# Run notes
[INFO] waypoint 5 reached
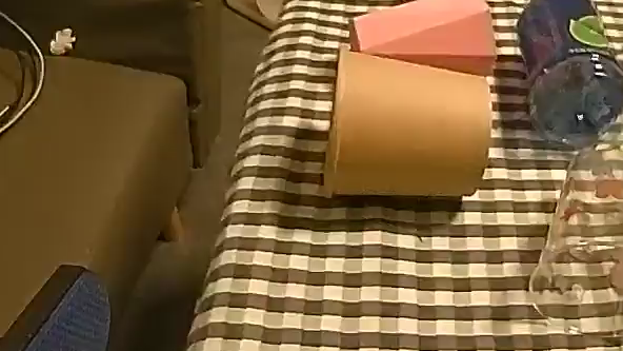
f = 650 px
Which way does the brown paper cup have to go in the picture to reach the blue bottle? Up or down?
Up
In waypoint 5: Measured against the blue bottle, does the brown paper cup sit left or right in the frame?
Left
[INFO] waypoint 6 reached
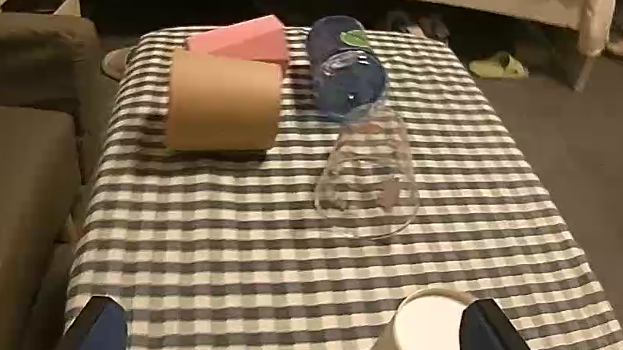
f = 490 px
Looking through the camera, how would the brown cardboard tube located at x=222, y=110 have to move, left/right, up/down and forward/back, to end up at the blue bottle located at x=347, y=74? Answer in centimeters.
10.3 cm right, 4.2 cm up, 6.9 cm forward
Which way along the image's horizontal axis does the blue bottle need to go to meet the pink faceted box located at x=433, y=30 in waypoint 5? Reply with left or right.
Left
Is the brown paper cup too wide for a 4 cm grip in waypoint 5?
Yes
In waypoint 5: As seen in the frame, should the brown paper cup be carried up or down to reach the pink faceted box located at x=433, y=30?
Up
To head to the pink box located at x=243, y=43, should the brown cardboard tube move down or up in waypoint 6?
Up
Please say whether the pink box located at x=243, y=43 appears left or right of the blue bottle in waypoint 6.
Left
